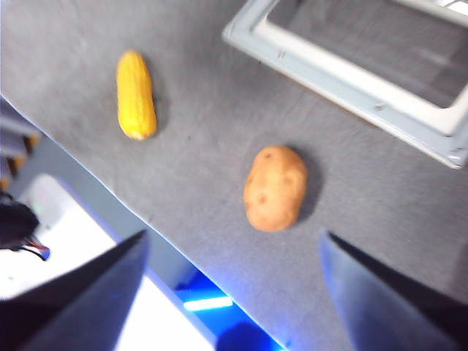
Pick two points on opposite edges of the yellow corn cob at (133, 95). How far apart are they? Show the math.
Actual size ≈ 4.6 cm
Opposite edges: (117, 97), (152, 93)
Size in the image = √((152 − 117)² + (97 − 93)²) = 35 px
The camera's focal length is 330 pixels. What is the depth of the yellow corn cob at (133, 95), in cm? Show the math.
Distance from the camera = focal length × actual size ÷ size in the image = 330 × 4.6 ÷ 35 = 43.4 cm
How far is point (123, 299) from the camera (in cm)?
9.3
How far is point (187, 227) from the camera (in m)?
0.41
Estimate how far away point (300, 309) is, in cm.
34.5
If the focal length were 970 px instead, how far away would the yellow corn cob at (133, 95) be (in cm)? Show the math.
Distance from the camera = focal length × actual size ÷ size in the image = 970 × 4.6 ÷ 35 = 127.5 cm
